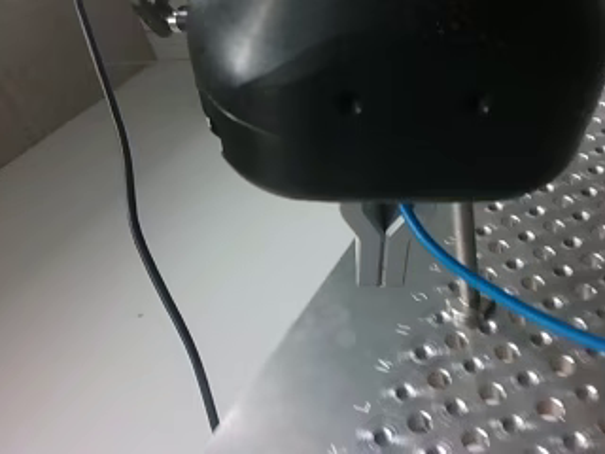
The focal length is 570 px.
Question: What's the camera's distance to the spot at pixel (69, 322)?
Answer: 1435 mm

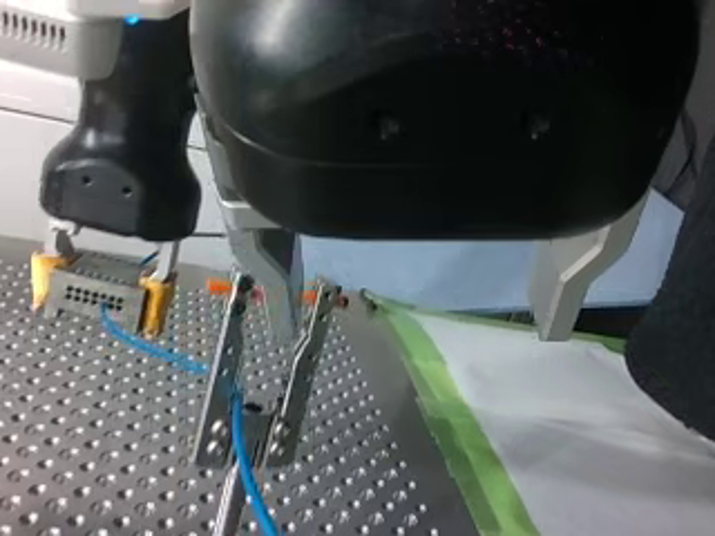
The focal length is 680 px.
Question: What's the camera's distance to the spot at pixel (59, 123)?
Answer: 1018 mm

